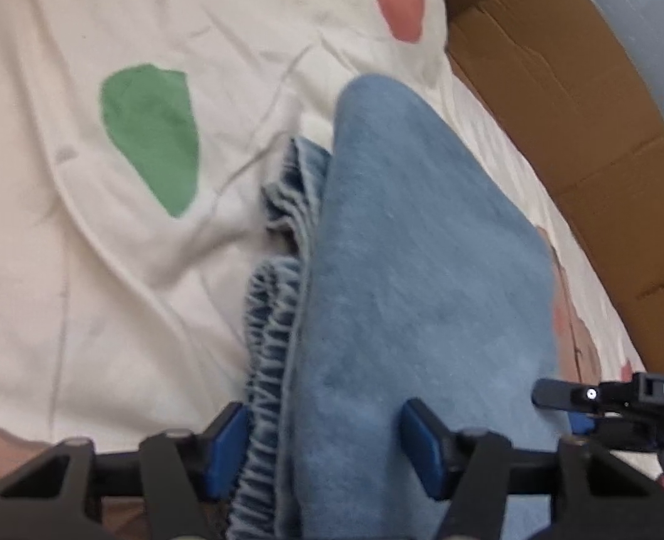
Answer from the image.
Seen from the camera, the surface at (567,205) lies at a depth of 25 inches.
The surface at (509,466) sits 3 inches from the camera.
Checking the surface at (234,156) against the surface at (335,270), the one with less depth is the surface at (335,270).
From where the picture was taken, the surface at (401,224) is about 7 inches away.
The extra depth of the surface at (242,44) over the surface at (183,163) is 2 inches.
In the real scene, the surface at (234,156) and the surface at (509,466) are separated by 7 inches, point to point.
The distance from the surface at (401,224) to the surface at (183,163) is 4 inches.
